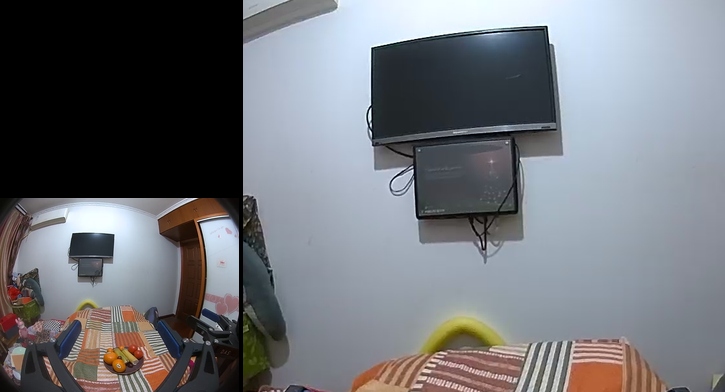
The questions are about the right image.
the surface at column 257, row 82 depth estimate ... 175.1 centimetres
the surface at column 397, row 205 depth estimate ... 162.5 centimetres
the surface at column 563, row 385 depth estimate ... 73.5 centimetres
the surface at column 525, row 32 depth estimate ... 152.1 centimetres
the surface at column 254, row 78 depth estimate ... 175.6 centimetres
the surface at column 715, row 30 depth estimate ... 147.7 centimetres
